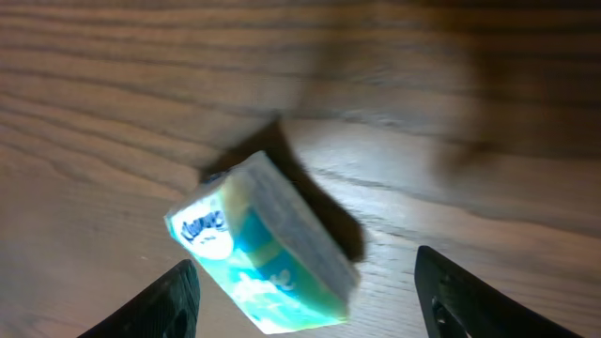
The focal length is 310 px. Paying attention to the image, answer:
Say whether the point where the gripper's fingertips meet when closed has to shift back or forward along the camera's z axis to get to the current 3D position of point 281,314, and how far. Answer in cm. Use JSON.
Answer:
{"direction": "forward", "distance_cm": 2.7}

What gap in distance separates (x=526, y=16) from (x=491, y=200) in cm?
5.8

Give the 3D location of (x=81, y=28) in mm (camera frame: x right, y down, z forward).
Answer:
(-92, -59, 128)

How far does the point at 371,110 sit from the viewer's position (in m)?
0.105

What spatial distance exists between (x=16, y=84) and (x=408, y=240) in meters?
0.208

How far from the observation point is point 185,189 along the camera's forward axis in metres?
0.153

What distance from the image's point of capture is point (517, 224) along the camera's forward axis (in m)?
0.107

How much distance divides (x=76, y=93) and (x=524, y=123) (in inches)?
7.34

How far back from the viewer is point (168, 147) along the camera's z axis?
0.144 metres

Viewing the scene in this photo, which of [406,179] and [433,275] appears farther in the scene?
[406,179]

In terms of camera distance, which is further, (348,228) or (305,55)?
(348,228)

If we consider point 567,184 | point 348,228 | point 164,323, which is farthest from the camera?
point 348,228

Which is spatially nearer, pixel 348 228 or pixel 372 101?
pixel 372 101

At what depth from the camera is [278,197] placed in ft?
0.393

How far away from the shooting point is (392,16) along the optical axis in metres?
0.090

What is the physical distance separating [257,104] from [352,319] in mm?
120

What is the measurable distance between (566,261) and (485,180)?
43mm

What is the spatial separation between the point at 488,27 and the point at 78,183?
0.215 meters

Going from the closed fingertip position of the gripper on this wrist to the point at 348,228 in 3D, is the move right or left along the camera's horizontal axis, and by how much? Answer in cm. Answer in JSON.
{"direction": "right", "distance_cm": 2.2}

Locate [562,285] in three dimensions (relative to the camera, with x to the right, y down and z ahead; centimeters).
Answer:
(9.9, 4.4, 11.2)

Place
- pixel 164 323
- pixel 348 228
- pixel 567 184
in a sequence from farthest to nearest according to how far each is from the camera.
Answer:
1. pixel 348 228
2. pixel 567 184
3. pixel 164 323

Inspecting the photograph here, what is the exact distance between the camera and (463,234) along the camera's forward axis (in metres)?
0.116

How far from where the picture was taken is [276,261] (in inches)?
4.39

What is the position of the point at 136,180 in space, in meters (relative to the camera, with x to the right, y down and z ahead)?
(-0.086, 0.007, 0.162)

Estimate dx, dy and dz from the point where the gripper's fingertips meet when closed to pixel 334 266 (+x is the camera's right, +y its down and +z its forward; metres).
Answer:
(0.016, 0.006, 0.032)

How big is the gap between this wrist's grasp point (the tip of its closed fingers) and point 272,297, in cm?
2.7

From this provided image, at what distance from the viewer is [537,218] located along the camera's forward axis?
104 mm
